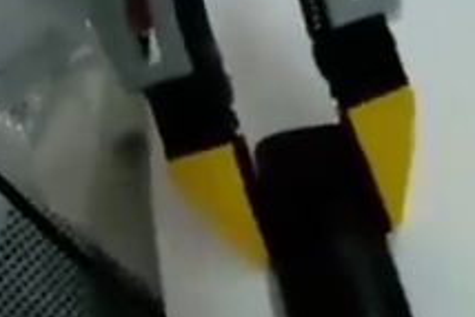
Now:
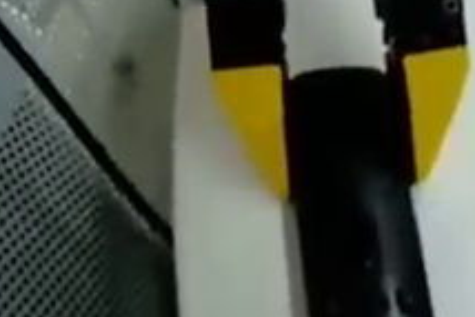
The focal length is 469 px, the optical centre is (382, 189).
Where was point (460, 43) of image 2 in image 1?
[402, 83]
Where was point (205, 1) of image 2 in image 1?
[146, 95]
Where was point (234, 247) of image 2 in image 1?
[222, 316]
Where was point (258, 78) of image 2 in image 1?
[212, 160]
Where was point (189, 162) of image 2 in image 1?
[172, 241]
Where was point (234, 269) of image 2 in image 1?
out of view
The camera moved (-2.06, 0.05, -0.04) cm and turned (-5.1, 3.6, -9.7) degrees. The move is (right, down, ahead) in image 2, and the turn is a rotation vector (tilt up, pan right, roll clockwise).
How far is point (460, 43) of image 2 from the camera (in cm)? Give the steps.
Match in image 1: (402, 83)
Lens distortion: too large to triangulate
Depth by eye ≈ 12.6 cm
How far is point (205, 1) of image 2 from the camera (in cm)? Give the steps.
Match in image 1: (146, 95)
Lens distortion: too large to triangulate
Depth by eye ≈ 11.1 cm
